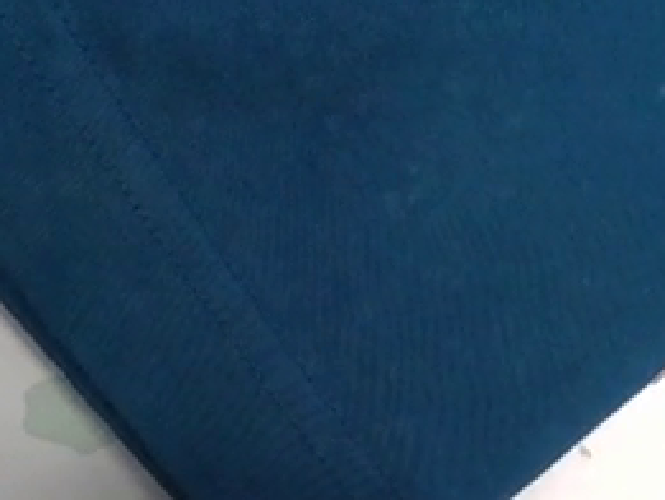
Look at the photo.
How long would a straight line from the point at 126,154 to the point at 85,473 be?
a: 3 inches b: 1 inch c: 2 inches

c

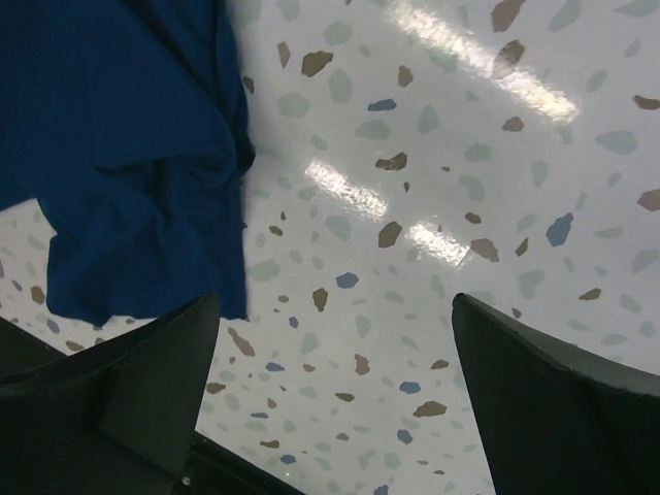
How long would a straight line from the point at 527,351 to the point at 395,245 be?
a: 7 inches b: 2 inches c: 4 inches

a

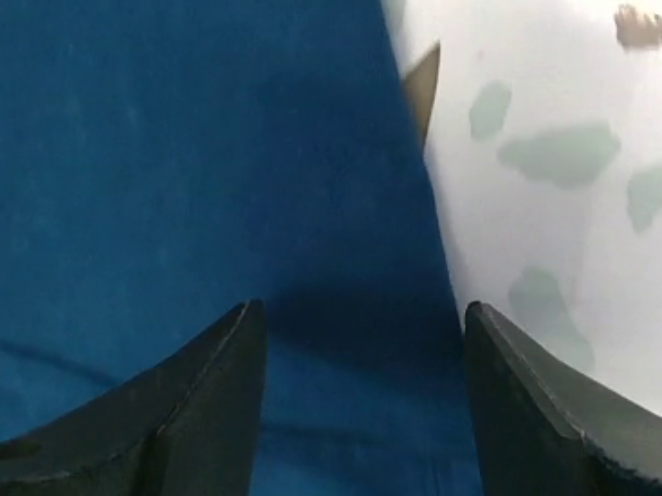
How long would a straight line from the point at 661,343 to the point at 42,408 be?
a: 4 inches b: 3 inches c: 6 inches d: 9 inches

c

